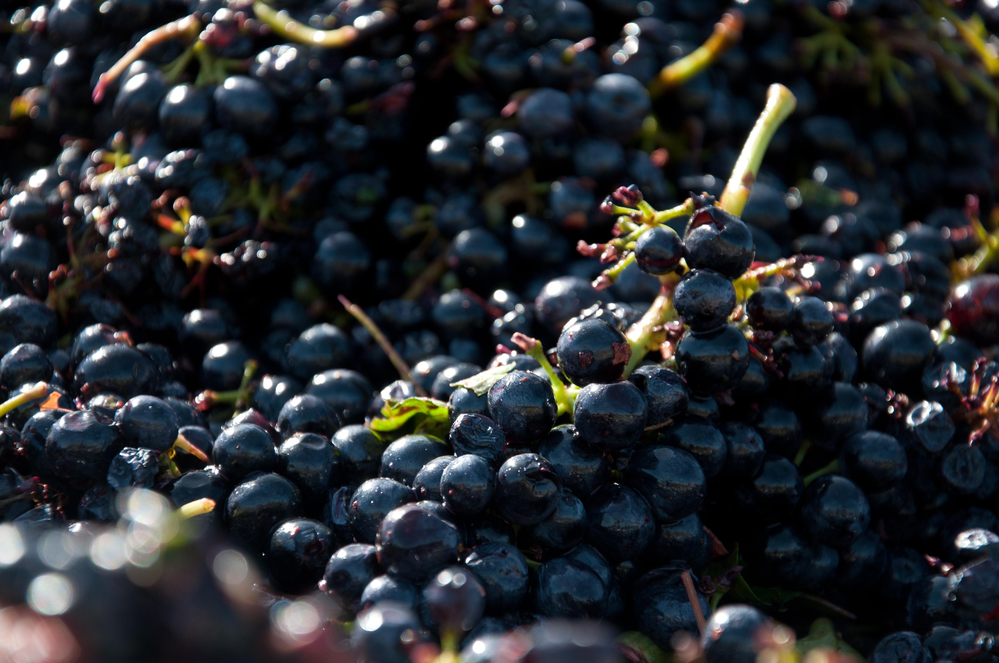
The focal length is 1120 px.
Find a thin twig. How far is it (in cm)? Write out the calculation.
Position in the image: (382, 342)
Opposite edges: (342, 295), (425, 396)
Apparent size = sqrt((425 - 342)^2 + (396 - 295)^2) = 131 px
Actual size ≈ 2.6 cm
Distance from the camera = focal length * actual size / apparent size = 1120 * 2.6 / 131 = 22.2 cm
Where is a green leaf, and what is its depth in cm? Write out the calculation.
Position in the image: (412, 418)
Opposite edges: (371, 421), (446, 415)
Apparent size = sqrt((446 - 371)^2 + (421 - 415)^2) = 75 px
Actual size ≈ 1.3 cm
Distance from the camera = focal length * actual size / apparent size = 1120 * 1.3 / 75 = 19.4 cm
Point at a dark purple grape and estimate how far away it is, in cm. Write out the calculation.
Position in the image: (665, 604)
Opposite edges: (664, 566), (666, 646)
Apparent size = sqrt((666 - 664)^2 + (646 - 566)^2) = 80 px
Actual size ≈ 1.2 cm
Distance from the camera = focal length * actual size / apparent size = 1120 * 1.2 / 80 = 16.8 cm
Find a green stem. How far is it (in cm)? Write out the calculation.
Position in the image: (756, 148)
Opposite edges: (727, 212), (785, 87)
Apparent size = sqrt((785 - 727)^2 + (212 - 87)^2) = 138 px
Actual size ≈ 2.5 cm
Distance from the camera = focal length * actual size / apparent size = 1120 * 2.5 / 138 = 20.3 cm
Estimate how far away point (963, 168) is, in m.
0.285
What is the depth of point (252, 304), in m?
0.239
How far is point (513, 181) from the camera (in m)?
0.245
